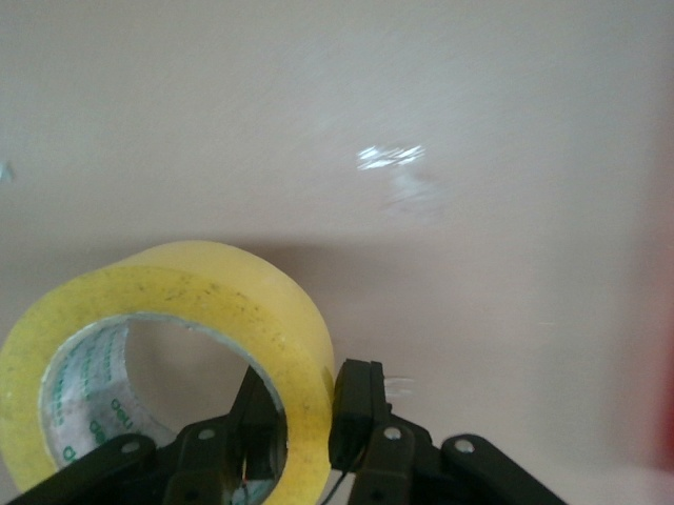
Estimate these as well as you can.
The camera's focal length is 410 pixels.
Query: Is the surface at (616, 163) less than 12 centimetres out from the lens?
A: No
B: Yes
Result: A
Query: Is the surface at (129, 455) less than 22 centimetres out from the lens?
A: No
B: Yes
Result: B
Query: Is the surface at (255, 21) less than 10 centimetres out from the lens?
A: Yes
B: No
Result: B
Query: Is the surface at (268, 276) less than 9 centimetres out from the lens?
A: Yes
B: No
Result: B
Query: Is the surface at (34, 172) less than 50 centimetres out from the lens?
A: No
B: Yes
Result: B
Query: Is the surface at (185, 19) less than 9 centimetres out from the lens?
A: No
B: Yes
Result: A
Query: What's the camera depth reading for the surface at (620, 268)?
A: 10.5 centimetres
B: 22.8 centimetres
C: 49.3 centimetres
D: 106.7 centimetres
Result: B
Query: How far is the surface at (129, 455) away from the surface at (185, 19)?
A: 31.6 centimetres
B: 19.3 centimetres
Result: B
